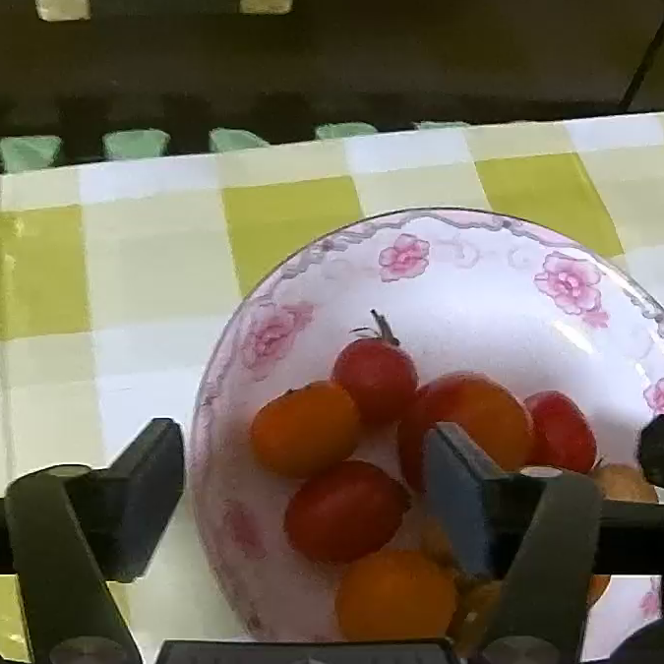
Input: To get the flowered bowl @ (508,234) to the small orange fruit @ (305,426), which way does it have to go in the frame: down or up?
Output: down
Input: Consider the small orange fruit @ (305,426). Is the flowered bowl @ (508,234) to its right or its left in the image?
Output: right
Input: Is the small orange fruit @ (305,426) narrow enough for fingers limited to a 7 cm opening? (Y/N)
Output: Y
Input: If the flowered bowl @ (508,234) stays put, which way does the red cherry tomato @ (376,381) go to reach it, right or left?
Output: right
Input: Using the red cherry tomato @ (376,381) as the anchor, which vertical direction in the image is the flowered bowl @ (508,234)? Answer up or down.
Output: up
